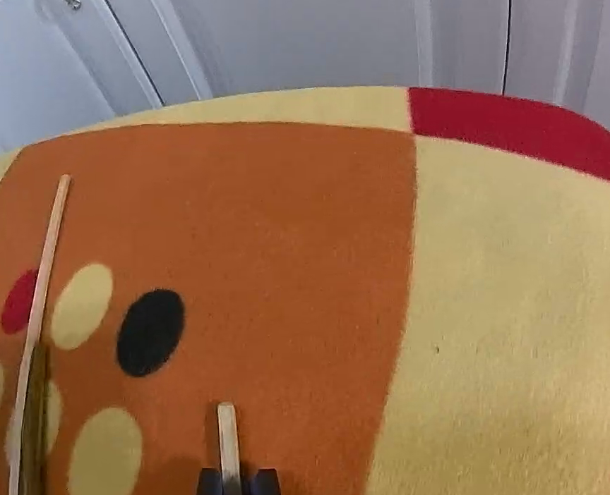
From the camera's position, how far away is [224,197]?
18.9 cm

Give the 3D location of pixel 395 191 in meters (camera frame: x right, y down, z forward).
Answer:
(0.037, -0.024, 0.176)

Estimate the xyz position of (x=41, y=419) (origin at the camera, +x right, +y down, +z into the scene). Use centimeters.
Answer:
(-10.2, 6.2, 13.6)

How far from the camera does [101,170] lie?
0.737 feet

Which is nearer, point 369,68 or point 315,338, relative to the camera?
point 315,338

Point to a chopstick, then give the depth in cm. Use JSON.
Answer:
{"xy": [229, 438], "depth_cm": 12.1}

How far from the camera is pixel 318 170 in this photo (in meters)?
0.190

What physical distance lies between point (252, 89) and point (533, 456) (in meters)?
0.534

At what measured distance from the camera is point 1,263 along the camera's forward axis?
19.9cm

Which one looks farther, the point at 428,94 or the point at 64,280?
the point at 428,94

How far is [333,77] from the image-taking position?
515mm

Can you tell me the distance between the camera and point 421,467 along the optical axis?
4.37 inches

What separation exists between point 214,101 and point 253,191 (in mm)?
88

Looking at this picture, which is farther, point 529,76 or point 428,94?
point 529,76

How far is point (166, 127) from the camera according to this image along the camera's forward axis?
236 millimetres

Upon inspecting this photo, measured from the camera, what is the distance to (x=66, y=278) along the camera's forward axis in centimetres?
17.9

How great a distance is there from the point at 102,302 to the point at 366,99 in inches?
6.38

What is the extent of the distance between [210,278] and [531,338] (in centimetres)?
11.8
